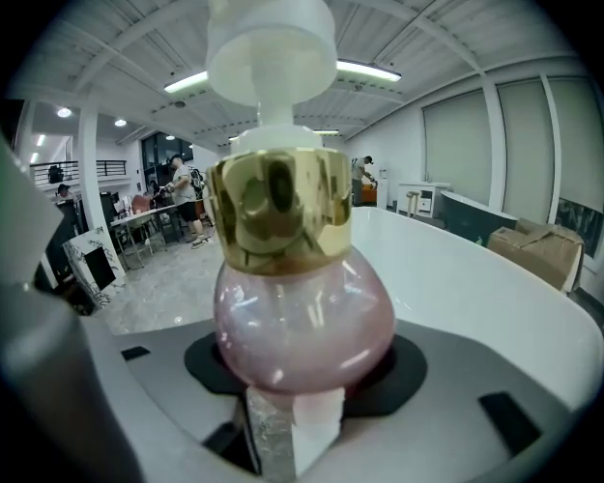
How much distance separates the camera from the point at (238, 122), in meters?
I'd estimate 3.349 m.
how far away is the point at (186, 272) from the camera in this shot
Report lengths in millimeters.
About 1446 mm from the camera.
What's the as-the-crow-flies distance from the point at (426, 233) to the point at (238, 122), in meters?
It's about 5.051 m.
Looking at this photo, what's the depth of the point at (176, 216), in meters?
2.771 m or so.
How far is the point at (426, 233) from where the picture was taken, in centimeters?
It's 58.8 cm away.
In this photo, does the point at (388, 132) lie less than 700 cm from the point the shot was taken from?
yes
